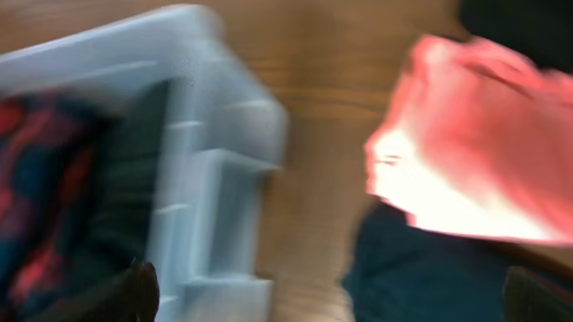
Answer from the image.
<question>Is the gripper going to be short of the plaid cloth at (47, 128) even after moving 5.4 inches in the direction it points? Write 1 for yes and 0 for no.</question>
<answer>1</answer>
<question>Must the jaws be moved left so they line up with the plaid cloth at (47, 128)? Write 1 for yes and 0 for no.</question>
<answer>1</answer>
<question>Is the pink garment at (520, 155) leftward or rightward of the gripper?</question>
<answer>right</answer>
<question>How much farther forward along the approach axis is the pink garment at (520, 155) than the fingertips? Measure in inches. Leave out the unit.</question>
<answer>4.8</answer>
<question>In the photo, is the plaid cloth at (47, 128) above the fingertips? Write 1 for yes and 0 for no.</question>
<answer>1</answer>
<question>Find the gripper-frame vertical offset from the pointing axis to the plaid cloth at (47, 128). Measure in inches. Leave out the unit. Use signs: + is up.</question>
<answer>-0.9</answer>
